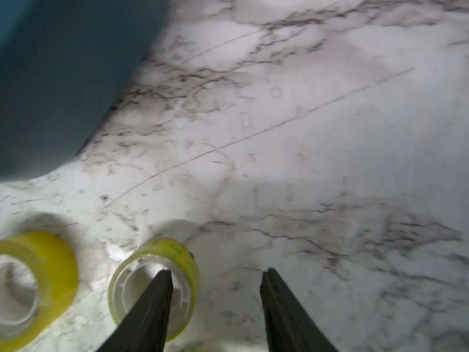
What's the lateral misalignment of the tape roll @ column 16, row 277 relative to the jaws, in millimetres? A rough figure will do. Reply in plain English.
Centering the tool tip on the tape roll @ column 16, row 277 calls for a sideways translation of 113 millimetres left.
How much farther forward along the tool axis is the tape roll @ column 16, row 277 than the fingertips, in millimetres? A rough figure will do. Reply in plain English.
The axial distance from the jaws to the tape roll @ column 16, row 277 is 10 millimetres.
